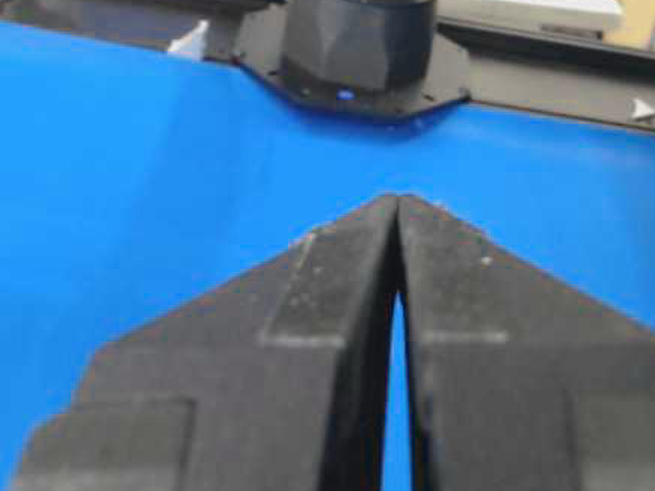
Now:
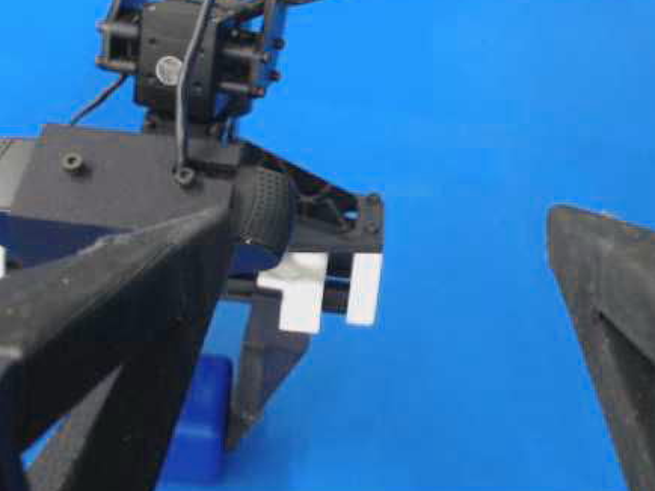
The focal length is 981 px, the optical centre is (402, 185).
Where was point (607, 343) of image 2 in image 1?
on the gripper
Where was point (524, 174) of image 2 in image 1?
hidden
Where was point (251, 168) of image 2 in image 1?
moved
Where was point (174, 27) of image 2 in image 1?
moved
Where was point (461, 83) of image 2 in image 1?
hidden
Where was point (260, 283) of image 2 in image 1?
hidden
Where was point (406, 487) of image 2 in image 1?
out of view
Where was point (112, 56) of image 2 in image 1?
moved
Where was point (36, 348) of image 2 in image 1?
on the gripper
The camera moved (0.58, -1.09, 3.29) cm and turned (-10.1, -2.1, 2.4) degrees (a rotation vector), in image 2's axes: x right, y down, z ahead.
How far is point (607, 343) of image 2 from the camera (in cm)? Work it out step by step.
Match in image 1: it moves with the camera, so can't triangulate
Estimated depth ~ 13.2 cm
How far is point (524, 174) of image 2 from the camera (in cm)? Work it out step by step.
Match in image 1: hidden, so can't triangulate
Estimated depth ~ 56.2 cm
